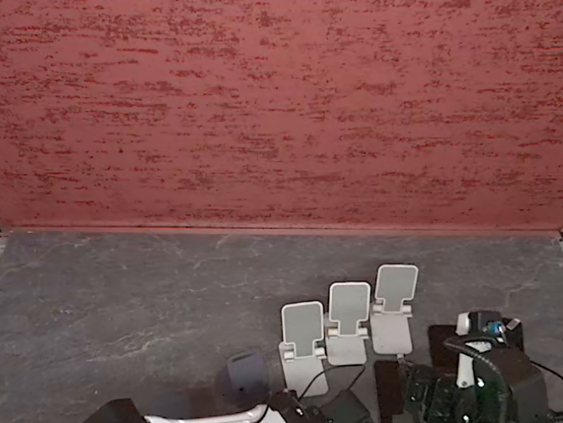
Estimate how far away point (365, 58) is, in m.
0.962
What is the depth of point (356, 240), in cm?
122.7
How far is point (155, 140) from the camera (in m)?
1.086
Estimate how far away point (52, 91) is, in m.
1.019
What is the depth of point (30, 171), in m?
1.157
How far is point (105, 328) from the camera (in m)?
1.090
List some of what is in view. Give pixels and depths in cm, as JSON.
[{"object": "black phone on left stand", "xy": [386, 404], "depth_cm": 98.0}, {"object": "grey round-base phone stand", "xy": [245, 373], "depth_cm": 95.5}]
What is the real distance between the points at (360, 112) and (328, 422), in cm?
57.0
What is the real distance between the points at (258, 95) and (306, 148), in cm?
14.1
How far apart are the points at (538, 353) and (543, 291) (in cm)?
15.0
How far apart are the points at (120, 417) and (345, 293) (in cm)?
56.6
